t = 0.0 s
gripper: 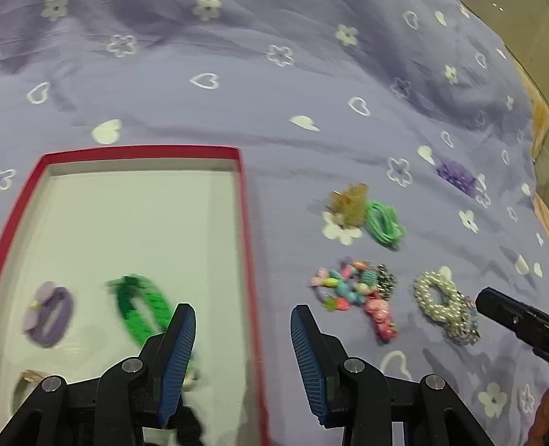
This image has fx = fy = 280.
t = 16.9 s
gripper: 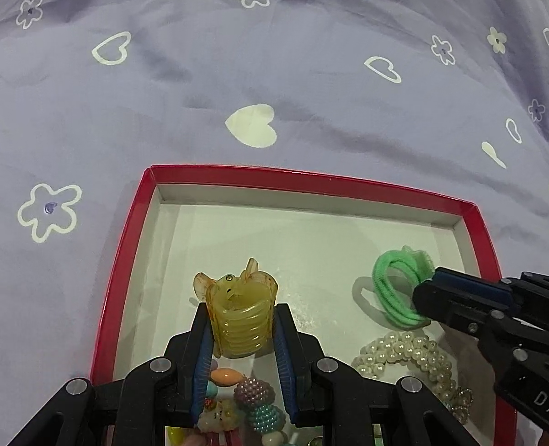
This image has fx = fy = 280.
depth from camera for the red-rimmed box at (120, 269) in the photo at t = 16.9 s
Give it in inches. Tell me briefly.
Depth: 4.3 inches.
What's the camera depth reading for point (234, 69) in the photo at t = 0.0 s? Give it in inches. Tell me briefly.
Around 14.3 inches.
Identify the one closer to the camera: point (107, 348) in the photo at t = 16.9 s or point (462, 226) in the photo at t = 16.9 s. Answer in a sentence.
It looks like point (107, 348) in the photo at t = 16.9 s is nearer.
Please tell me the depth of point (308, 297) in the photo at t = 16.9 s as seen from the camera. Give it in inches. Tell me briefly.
Maybe 5.4 inches.
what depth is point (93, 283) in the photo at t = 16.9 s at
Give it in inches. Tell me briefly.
Close to 4.5 inches.
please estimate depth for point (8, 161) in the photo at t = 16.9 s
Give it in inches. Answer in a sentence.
That's 4.9 inches.
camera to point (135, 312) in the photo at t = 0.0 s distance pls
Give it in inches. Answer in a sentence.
I'd say 6.7 inches.
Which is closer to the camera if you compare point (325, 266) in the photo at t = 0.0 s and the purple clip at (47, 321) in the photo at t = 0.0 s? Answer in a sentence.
That's the purple clip at (47, 321) in the photo at t = 0.0 s.
